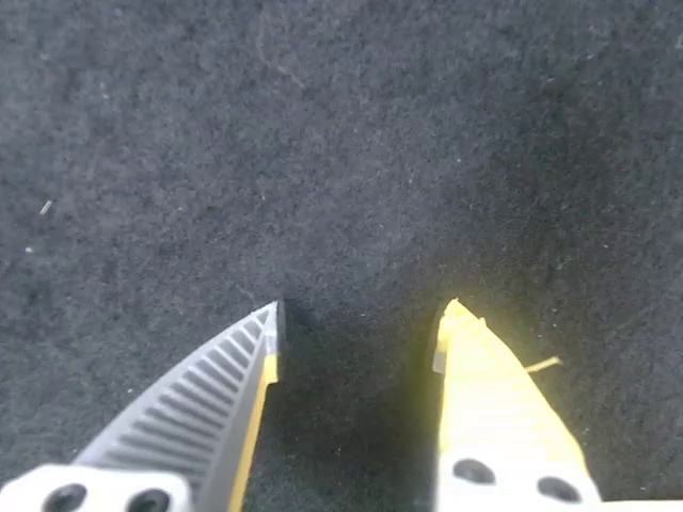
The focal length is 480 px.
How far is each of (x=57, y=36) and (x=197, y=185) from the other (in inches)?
1.72

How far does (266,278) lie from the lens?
0.124 meters

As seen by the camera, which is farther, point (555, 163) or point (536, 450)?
point (555, 163)

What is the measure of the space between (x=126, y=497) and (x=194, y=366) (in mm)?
33

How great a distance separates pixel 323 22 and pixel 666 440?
15.6cm

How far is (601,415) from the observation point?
0.143 meters

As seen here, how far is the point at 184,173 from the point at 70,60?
3.4cm

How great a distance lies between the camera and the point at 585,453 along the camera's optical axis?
14.6 centimetres

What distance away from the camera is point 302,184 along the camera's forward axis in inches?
4.70

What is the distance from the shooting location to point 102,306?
0.122m

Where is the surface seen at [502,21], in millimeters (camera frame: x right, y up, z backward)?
(41, 54, -115)

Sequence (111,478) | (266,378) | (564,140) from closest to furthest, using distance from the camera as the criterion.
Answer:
(111,478) < (266,378) < (564,140)

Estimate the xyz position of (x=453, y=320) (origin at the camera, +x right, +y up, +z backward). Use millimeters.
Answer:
(29, -17, -116)

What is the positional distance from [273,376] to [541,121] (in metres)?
0.090

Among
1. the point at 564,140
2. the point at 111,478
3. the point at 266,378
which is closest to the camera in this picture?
the point at 111,478

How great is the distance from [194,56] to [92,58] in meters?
0.023

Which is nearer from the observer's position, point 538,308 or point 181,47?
point 181,47

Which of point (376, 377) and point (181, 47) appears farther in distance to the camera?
point (376, 377)

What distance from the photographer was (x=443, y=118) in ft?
0.391

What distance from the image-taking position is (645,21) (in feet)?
0.391

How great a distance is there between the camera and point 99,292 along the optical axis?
121 millimetres

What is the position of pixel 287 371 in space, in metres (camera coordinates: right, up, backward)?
(-0.011, -0.033, -0.130)

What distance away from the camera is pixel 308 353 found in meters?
0.130
